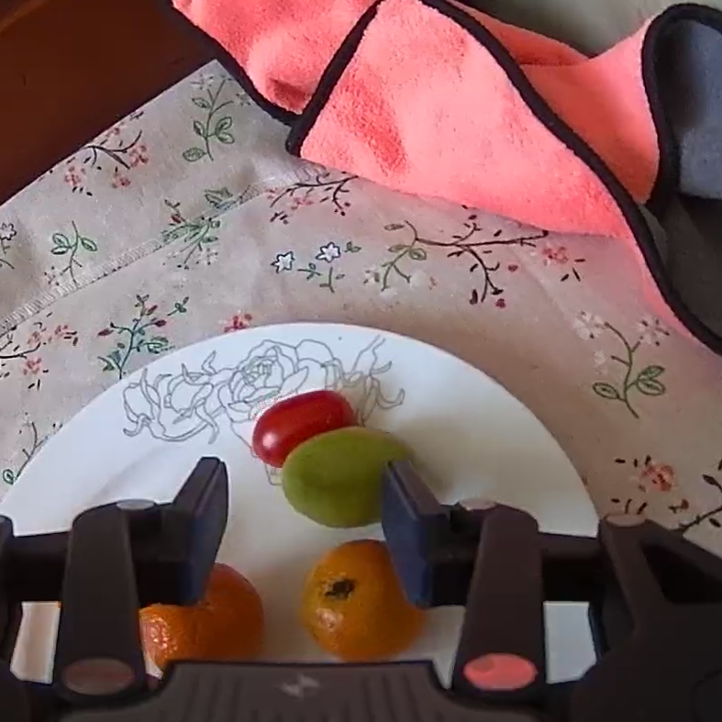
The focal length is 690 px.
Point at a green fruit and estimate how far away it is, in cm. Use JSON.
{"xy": [330, 473], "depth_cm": 18.0}
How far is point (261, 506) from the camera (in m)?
0.21
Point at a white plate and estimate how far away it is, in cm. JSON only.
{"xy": [136, 440], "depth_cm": 23.6}
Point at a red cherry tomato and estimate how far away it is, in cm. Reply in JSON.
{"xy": [319, 411], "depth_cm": 20.1}
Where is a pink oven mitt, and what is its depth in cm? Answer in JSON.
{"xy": [682, 142], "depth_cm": 20.1}
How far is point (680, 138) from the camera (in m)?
0.20
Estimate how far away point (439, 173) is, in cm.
26.5
